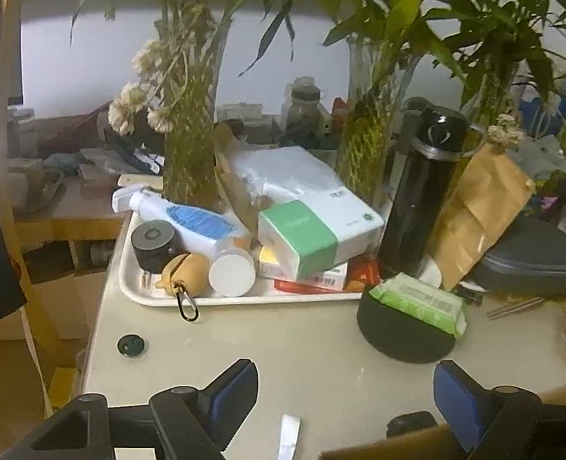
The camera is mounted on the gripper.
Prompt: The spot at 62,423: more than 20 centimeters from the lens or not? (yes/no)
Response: no

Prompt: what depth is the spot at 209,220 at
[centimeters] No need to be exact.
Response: 56

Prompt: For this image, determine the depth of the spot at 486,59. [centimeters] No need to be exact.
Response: 60

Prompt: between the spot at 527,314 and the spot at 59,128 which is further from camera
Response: spot at 59,128

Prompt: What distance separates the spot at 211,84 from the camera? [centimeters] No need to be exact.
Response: 56

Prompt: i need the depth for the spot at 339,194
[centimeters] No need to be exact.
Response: 55

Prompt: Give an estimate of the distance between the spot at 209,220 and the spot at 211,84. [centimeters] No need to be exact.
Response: 19

